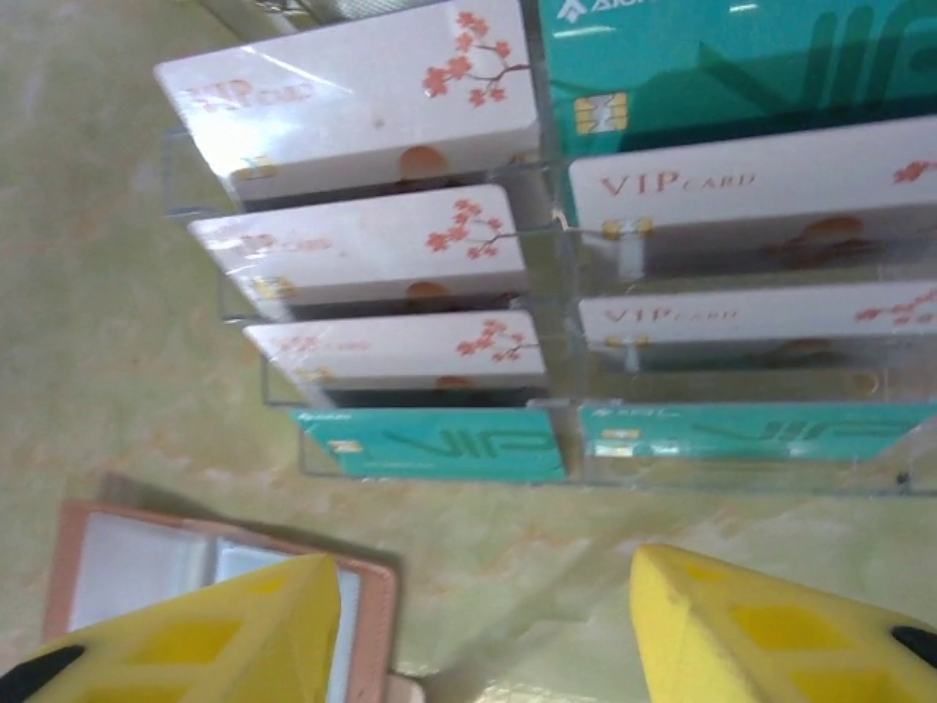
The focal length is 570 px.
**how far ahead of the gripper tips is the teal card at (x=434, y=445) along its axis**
0.091 m

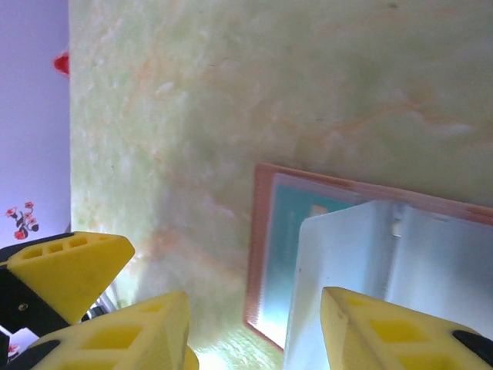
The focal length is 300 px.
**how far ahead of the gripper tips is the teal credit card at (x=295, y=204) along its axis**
0.064 m

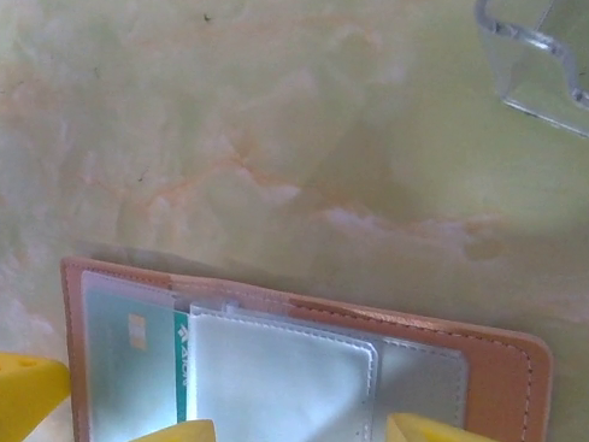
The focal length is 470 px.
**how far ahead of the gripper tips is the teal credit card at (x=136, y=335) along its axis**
0.057 m

